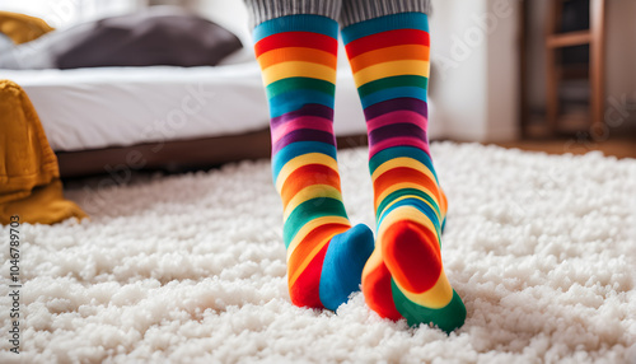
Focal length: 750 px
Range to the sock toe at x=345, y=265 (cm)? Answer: 82.7 centimeters.
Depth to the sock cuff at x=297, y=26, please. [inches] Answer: 37.7 inches.
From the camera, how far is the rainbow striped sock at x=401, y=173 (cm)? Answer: 91.6 centimeters.
